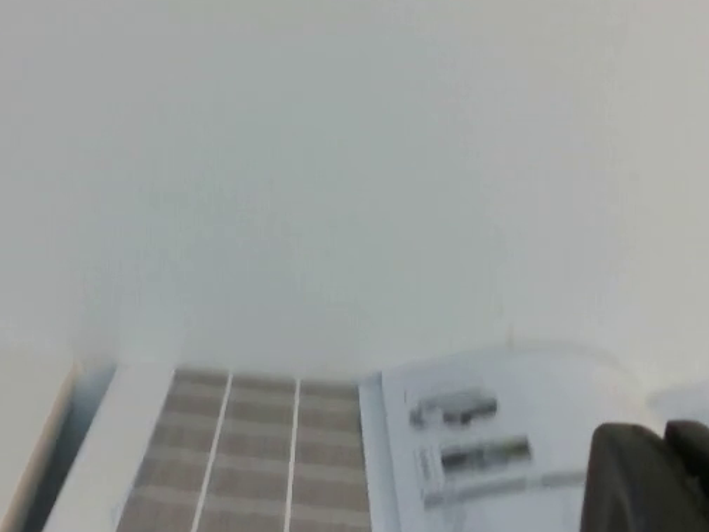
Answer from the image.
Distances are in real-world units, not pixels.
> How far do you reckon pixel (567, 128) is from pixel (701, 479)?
0.456 metres
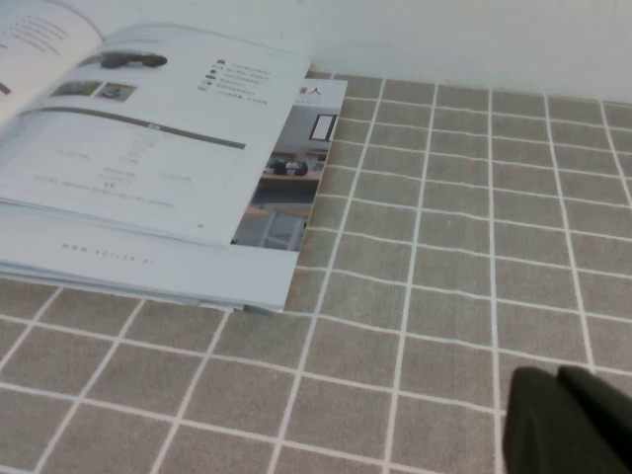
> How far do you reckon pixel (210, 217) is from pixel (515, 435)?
0.282 metres
